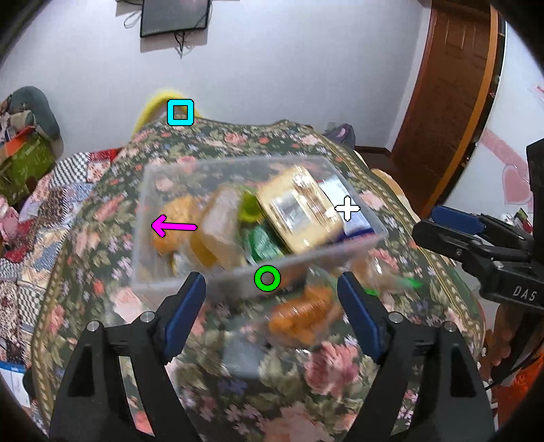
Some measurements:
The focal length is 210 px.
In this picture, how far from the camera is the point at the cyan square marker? 112.3 centimeters.
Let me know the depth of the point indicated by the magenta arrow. 19.8 centimeters.
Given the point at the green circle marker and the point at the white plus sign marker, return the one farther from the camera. The point at the white plus sign marker.
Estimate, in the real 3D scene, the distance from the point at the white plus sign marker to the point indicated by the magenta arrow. 21.1 centimeters.
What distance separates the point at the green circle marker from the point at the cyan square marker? 133.8 centimeters.
